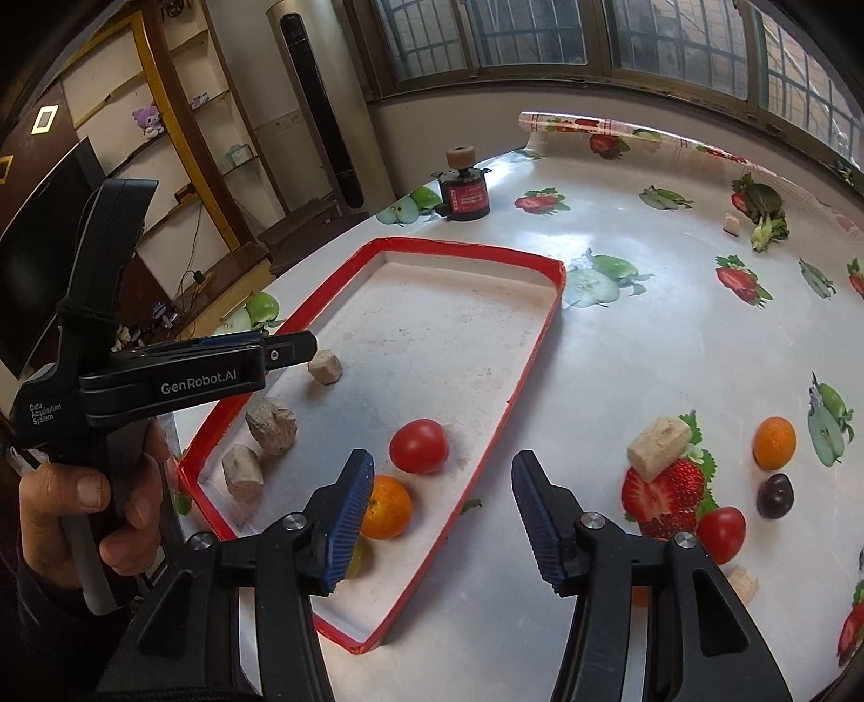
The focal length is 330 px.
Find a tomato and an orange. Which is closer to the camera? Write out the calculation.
Tomato: at (419, 446), depth ~ 17.8 cm
Orange: at (385, 506), depth ~ 15.8 cm
Comparison: 15.8 < 17.8
Closer to the camera: orange
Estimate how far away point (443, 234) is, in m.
0.37
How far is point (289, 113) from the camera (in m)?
1.42
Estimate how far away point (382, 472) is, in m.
0.20
